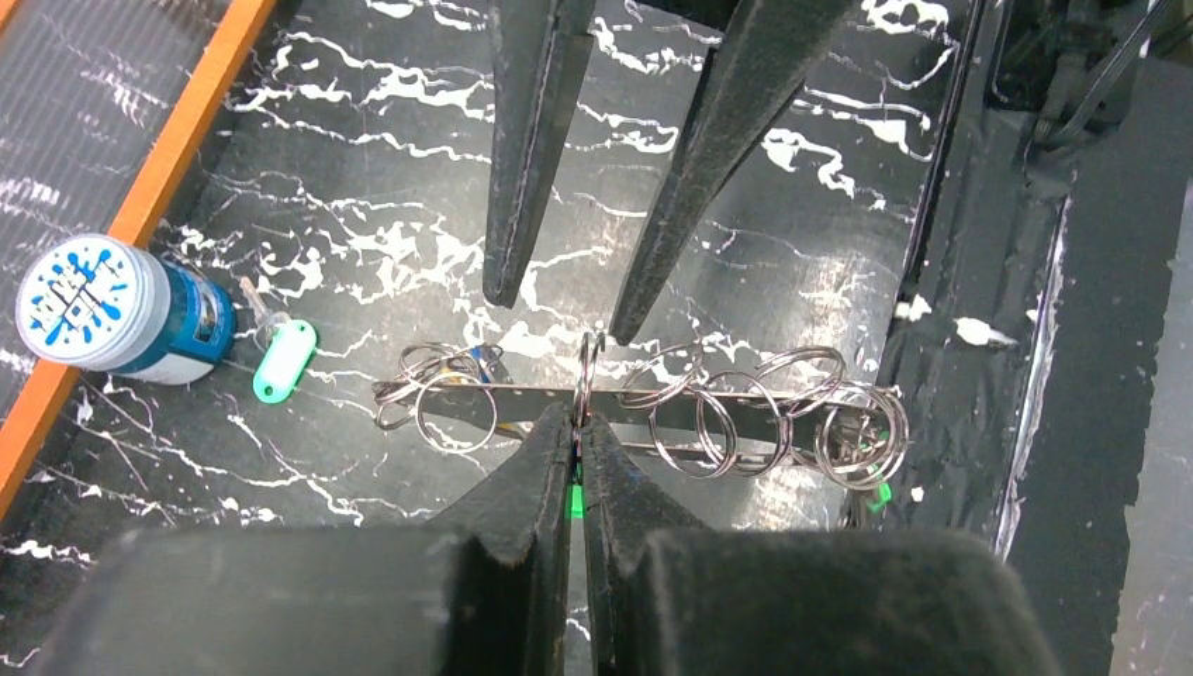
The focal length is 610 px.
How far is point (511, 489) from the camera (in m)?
0.09
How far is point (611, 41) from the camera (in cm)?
36.8
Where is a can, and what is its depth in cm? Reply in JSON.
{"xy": [121, 316], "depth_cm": 28.1}
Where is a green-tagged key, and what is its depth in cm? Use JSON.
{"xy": [296, 338], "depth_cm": 34.0}
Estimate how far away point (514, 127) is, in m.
0.11
